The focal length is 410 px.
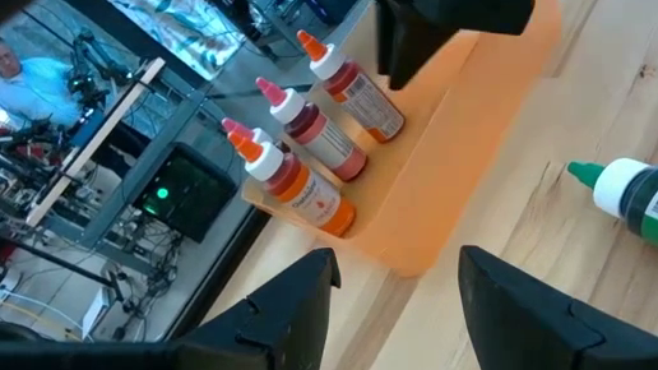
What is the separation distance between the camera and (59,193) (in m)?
2.347

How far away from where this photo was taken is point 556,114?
261 mm

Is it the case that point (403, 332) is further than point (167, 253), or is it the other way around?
point (167, 253)

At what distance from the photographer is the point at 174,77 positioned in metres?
2.830

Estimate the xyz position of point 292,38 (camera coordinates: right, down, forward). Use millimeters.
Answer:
(-285, -1170, 3367)

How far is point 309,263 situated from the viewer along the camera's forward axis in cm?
9.4

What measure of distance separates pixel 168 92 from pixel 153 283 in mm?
1276

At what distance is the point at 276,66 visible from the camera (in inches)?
147.80

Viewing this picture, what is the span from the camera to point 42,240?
111.70 inches

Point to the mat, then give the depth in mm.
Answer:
[459, 153], 255 mm

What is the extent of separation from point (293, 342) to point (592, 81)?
272 millimetres

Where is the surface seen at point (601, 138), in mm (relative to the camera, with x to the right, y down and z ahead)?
(158, -27, 227)

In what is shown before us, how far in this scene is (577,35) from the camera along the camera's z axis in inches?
11.36

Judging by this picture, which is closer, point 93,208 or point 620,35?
point 620,35

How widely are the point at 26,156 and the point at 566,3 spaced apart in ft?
9.741

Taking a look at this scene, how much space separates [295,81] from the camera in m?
3.219

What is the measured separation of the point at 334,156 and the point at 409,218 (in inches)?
5.35

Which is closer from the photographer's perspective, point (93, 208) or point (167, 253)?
point (93, 208)
